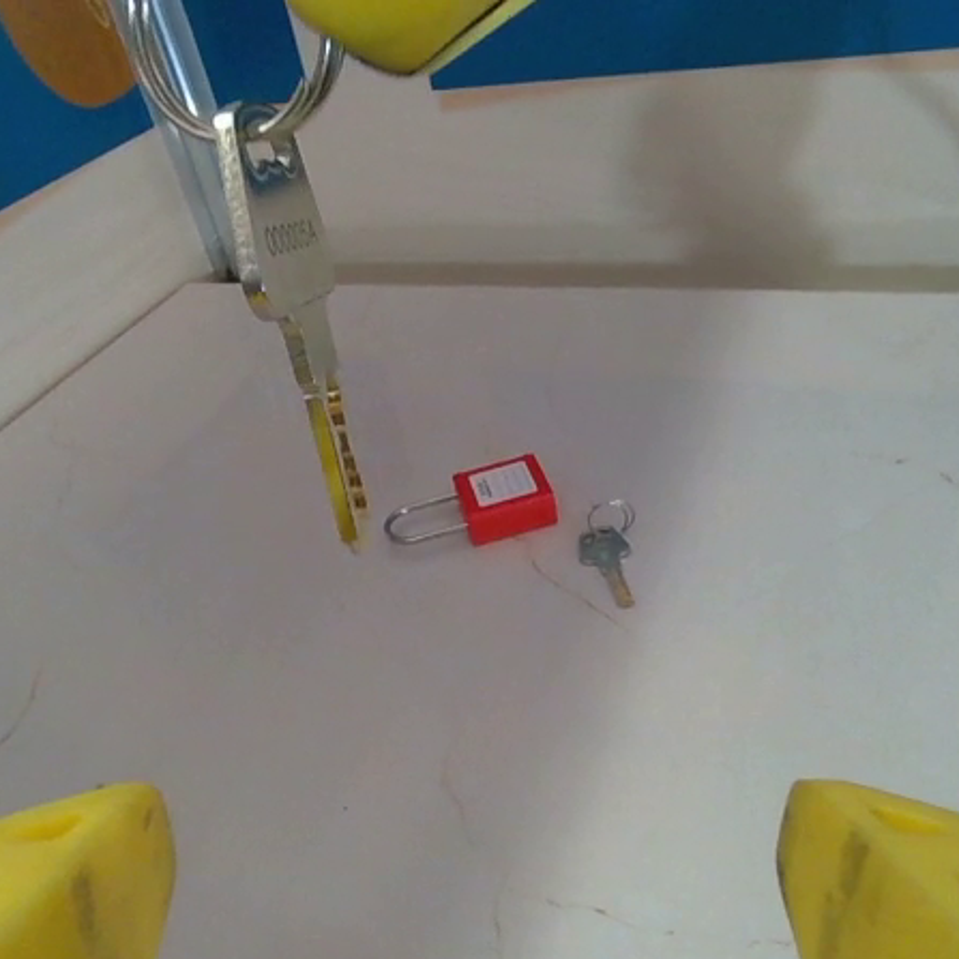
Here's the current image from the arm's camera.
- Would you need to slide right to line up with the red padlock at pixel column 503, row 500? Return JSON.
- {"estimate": true}
